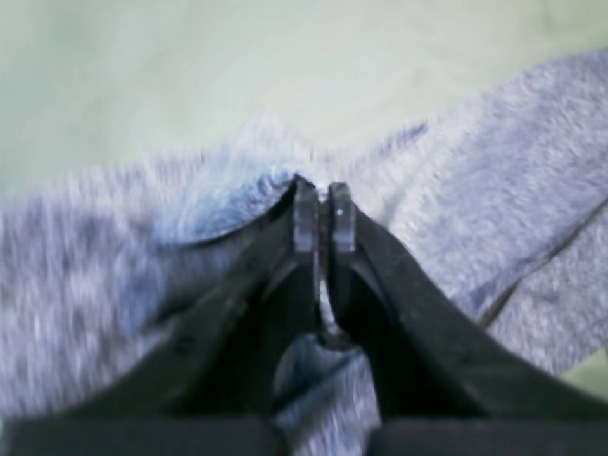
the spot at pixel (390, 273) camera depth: 7.7 cm
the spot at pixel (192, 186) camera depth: 18.3 cm
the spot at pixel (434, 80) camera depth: 24.3 cm
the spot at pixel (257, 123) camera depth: 20.9 cm
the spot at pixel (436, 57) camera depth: 25.0 cm
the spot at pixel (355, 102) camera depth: 22.6 cm
